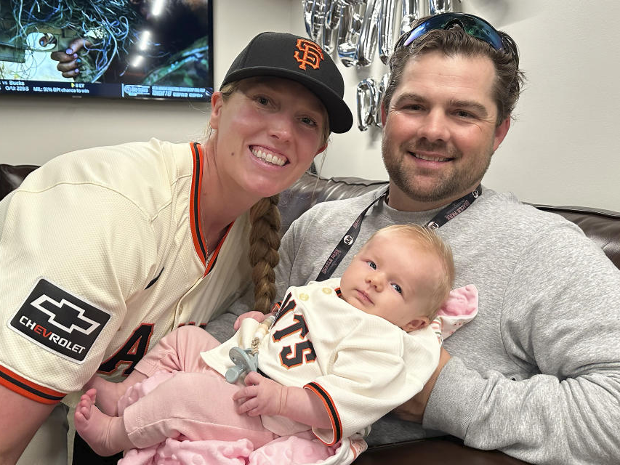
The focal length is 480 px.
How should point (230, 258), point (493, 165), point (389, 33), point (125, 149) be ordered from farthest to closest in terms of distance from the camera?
1. point (389, 33)
2. point (493, 165)
3. point (230, 258)
4. point (125, 149)

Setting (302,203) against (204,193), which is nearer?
(204,193)

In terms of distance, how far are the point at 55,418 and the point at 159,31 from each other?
337 cm

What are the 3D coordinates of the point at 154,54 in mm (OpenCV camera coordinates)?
(-1236, -1413, 3884)

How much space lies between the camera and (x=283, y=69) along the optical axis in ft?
3.86

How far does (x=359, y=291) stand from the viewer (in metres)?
1.14

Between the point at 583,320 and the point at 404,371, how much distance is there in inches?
15.4

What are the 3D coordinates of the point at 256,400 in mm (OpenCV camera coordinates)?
(-107, 337, 973)

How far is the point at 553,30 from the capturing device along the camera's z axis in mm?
1822

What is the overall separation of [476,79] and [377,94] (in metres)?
1.52

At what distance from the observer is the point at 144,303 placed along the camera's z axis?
4.12 ft

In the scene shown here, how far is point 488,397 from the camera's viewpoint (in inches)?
40.3

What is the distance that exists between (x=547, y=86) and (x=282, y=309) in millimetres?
1389

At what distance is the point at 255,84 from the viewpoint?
1.26m

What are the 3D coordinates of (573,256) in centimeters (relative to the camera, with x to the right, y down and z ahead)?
(60, 6, 109)

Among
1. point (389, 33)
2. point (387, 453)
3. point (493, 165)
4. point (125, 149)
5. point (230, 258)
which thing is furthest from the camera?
point (389, 33)

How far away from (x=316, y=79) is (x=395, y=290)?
552 millimetres

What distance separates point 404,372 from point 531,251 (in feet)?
1.50

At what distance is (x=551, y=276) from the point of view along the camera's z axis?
1.10 m

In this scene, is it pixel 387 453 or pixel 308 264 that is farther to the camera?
pixel 308 264

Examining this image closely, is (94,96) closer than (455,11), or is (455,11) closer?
(455,11)

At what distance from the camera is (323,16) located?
323 cm

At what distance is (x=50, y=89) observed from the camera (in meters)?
3.66
